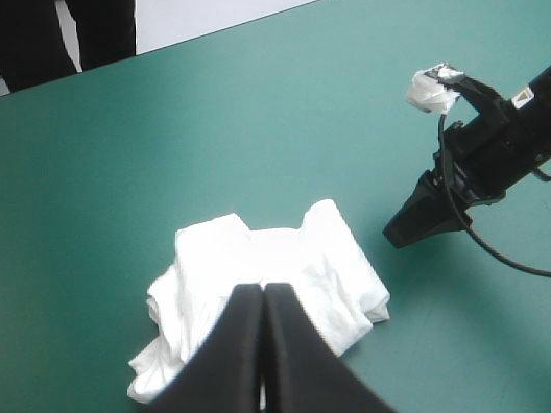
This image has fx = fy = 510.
depth separation the spot at pixel x=286, y=344 to the spot at pixel x=287, y=77: 22.3 in
the spot at pixel x=314, y=174 distance from viewpoint: 23.0 in
the spot at pixel x=239, y=183 depth: 22.8 in
the spot at pixel x=254, y=31 distance from viewpoint: 27.3 in
